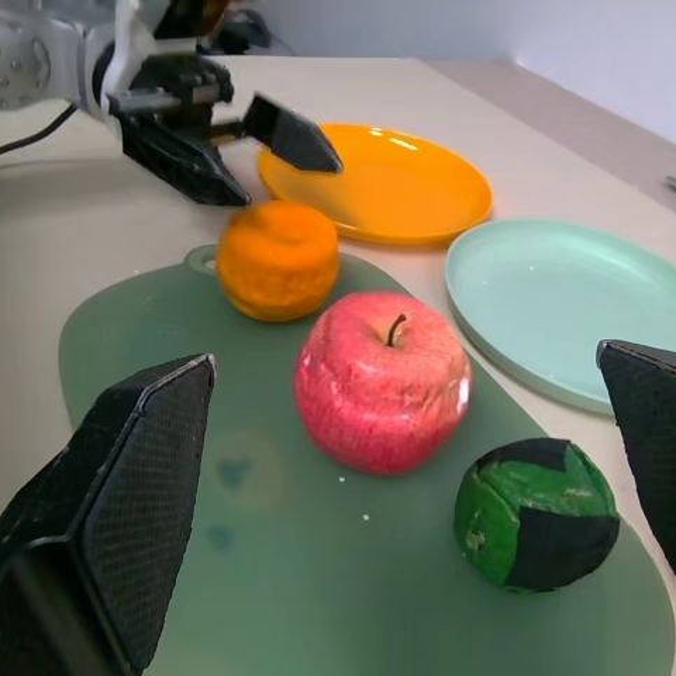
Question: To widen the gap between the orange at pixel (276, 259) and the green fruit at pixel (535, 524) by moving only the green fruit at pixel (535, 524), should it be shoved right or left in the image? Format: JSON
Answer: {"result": "right"}

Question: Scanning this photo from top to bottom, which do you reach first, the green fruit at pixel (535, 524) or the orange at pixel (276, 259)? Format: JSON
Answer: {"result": "the orange"}

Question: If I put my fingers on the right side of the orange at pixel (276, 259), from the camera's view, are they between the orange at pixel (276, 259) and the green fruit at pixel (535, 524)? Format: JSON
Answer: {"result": "yes"}

